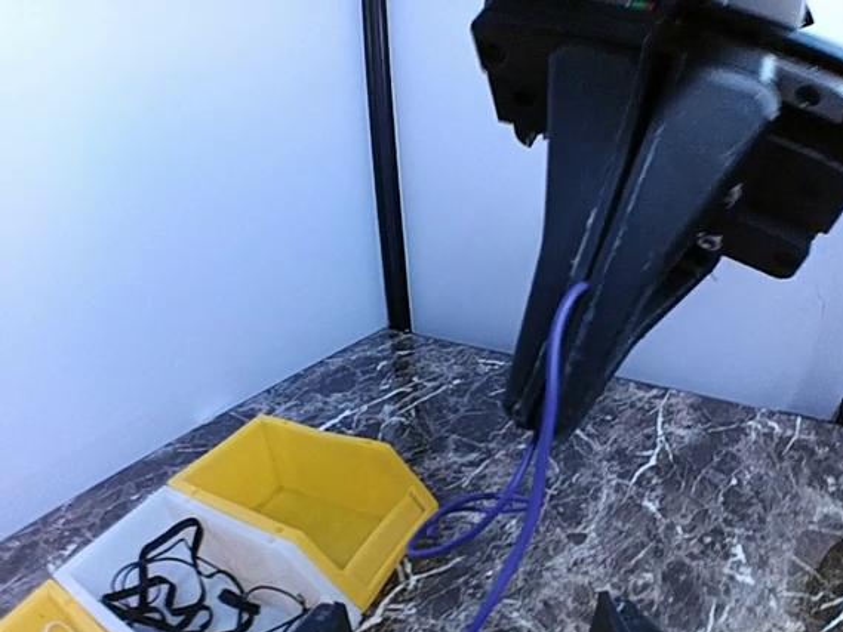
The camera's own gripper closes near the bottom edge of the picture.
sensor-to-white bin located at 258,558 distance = 301 mm.
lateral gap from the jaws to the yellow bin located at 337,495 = Left 114 mm.
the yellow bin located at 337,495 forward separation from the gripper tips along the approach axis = 280 mm.
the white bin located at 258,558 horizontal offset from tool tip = Left 138 mm.
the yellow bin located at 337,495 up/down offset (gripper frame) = Down 198 mm.
